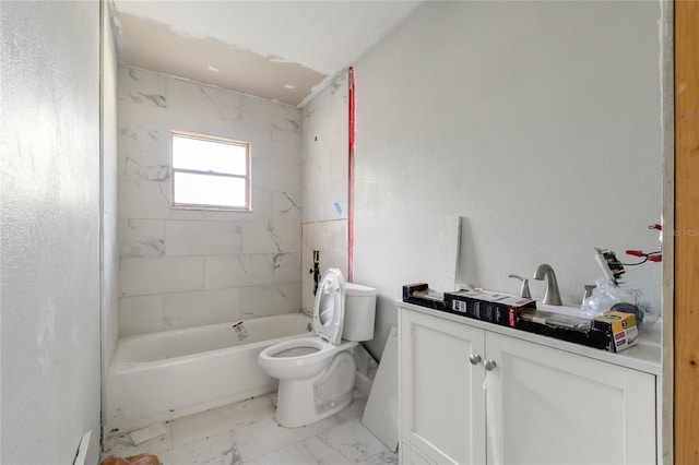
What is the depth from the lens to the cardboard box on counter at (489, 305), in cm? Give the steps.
Opposite edges: (443, 295), (533, 313)
True span across the line of sight ≈ 33.7 cm
Apparent span = √((533 − 443)² + (313 − 295)²) = 92 px
Focal length ≈ 290 px
Depth = focal length × true span ÷ apparent span = 290 × 33.7 ÷ 92 = 106.2 cm
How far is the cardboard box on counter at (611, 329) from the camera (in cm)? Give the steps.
Opposite edges: (590, 331), (638, 331)
True span across the line of sight ≈ 12.6 cm
Apparent span = 638 − 590 = 48 px
Depth = focal length × true span ÷ apparent span = 290 × 12.6 ÷ 48 = 76.1 cm
